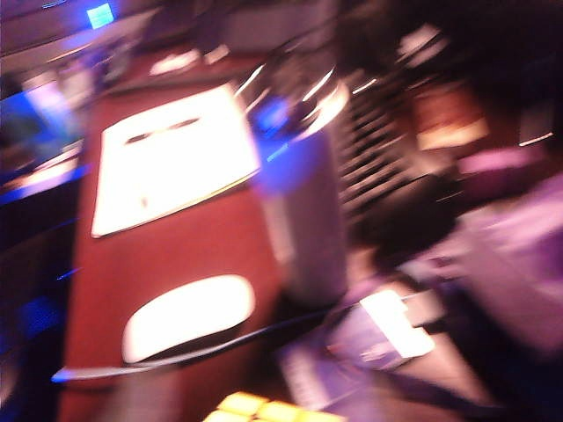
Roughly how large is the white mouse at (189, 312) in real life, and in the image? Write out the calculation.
Actual span ≈ 12.7 cm
Edge pixels: (123, 336), (252, 290)
Apparent span = √((252 − 123)² + (336 − 290)²) = 137 px
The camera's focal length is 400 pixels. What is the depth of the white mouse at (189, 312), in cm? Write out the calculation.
Depth = focal length × actual span ÷ apparent span = 400 × 12.7 ÷ 137 = 37.1 cm
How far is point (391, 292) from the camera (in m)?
0.352
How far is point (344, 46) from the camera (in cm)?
61.9
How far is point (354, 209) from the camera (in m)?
0.409
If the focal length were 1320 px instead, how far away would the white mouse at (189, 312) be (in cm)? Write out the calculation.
Depth = focal length × actual span ÷ apparent span = 1320 × 12.7 ÷ 137 = 122.4 cm
